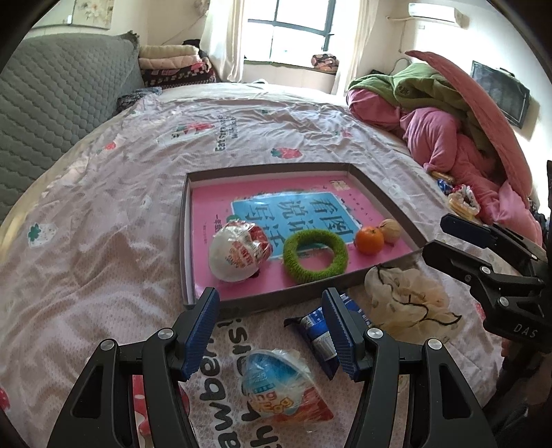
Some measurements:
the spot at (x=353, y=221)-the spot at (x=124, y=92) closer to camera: The spot at (x=353, y=221)
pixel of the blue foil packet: (x=319, y=336)
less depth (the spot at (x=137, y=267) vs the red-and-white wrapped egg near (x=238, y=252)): The red-and-white wrapped egg near (x=238, y=252)
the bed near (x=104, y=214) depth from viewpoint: 25 centimetres
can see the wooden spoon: False
